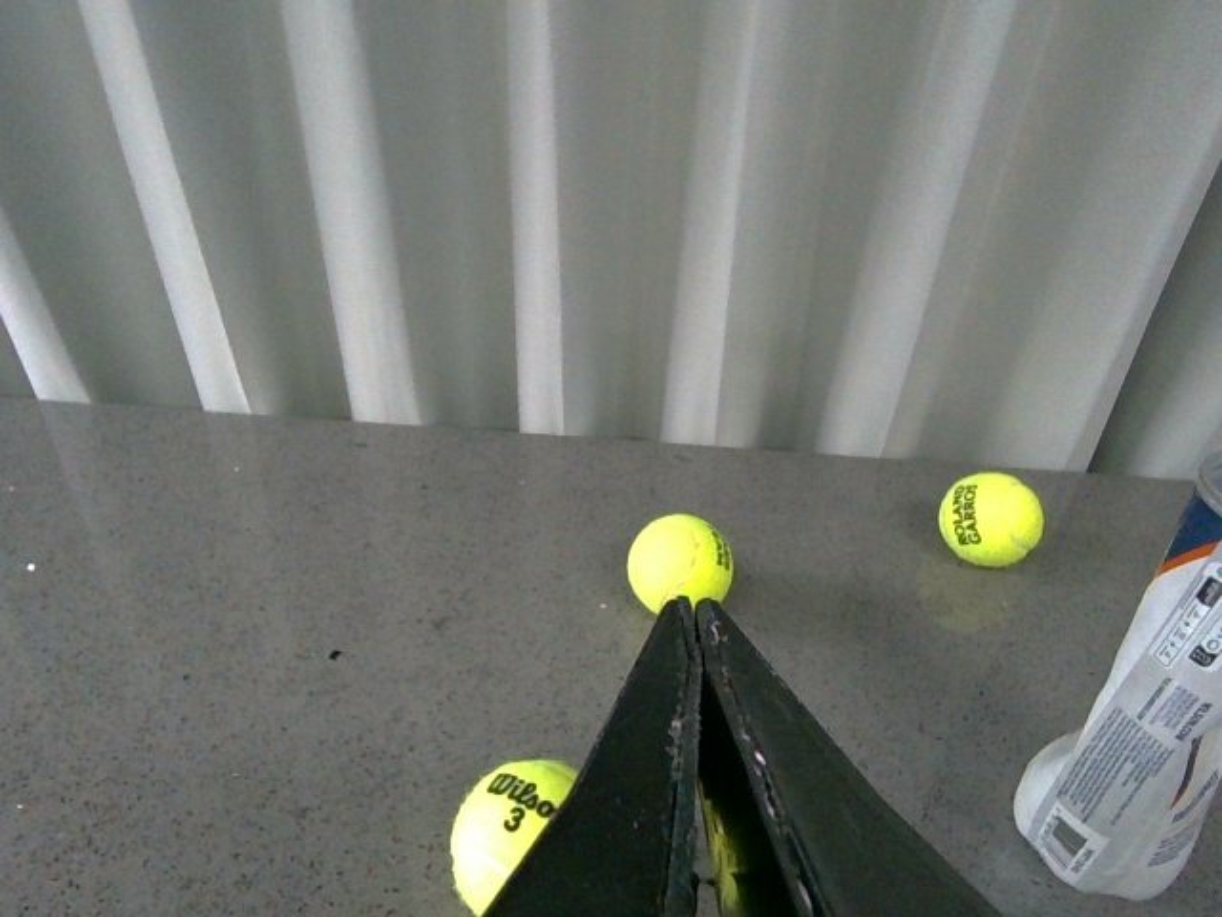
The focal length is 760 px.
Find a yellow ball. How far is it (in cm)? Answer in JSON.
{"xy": [990, 516], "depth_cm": 53.8}
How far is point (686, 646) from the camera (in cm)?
8.7
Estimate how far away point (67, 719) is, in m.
0.413
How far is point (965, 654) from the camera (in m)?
0.492
